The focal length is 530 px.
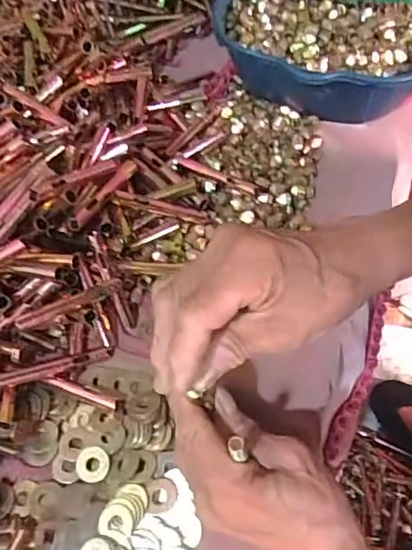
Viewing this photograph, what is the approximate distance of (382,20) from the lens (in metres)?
0.526

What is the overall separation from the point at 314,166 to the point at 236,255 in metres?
0.281

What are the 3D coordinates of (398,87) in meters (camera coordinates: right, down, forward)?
(0.178, -0.173, 0.491)

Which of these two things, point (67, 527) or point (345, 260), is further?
point (67, 527)

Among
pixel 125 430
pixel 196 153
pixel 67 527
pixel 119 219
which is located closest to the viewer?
pixel 67 527

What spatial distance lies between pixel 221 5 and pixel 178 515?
0.492 meters

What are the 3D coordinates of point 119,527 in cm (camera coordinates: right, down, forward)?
(-5.7, 16.9, 35.3)

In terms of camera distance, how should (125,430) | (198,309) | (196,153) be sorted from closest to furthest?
(198,309)
(125,430)
(196,153)

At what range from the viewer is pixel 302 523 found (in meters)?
0.299

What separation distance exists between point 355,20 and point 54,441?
0.471 meters

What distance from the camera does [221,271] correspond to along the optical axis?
10.66 inches

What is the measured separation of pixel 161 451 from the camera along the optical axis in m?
0.390

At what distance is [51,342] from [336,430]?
27.7cm

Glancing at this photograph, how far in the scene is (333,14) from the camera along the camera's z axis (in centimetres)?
52.9

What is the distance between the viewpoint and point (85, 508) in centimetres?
36.8

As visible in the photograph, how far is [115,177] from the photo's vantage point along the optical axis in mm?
469

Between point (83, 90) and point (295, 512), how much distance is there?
0.410 m

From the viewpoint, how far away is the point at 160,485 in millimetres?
370

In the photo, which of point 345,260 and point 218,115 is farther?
point 218,115

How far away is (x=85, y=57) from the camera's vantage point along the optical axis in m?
0.528

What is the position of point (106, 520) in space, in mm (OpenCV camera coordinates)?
(-67, 164, 355)

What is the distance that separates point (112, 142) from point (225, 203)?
116 millimetres

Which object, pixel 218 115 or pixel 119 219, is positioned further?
pixel 218 115
